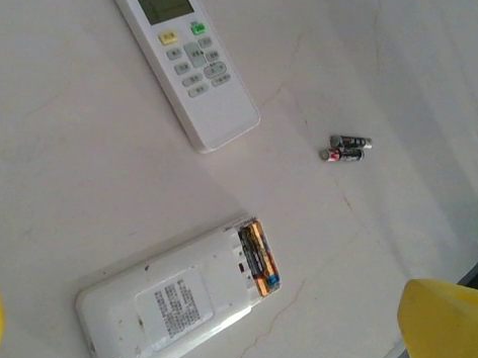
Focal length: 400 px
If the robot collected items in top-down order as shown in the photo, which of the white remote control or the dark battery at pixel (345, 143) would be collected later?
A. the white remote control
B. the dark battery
B. the dark battery

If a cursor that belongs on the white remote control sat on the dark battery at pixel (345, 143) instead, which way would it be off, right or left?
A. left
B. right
B. right

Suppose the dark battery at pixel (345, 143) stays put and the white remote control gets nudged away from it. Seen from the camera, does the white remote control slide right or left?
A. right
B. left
B. left

